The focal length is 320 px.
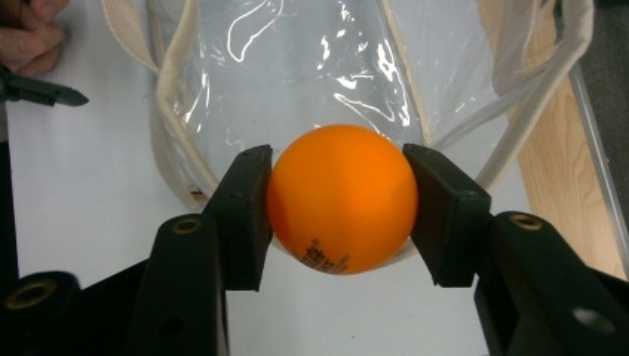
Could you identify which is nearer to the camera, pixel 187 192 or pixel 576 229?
pixel 187 192

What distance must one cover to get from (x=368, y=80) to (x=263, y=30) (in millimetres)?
122

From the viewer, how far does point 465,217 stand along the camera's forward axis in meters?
0.076

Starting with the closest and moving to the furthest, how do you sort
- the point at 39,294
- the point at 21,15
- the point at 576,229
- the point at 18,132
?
the point at 39,294, the point at 21,15, the point at 18,132, the point at 576,229

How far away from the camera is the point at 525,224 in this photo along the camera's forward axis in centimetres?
7.3

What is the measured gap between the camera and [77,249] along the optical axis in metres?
0.298

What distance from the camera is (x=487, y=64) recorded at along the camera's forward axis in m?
0.344

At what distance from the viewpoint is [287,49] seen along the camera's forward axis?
334 millimetres

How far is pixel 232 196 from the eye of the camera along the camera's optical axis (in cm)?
7.8

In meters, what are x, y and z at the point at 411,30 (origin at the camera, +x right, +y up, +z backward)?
(0.104, 0.156, -0.341)

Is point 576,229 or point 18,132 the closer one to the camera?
point 18,132

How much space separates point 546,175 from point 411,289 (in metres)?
0.202

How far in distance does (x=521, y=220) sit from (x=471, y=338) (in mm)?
297

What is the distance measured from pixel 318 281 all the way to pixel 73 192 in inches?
9.75

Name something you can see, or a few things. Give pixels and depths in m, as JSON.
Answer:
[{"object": "orange ball", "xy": [341, 208], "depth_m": 0.082}]

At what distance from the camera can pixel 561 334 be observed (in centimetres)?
4.6

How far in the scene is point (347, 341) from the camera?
0.993 feet

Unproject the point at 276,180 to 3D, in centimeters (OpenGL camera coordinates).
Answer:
(-1.1, -0.1, -9.2)
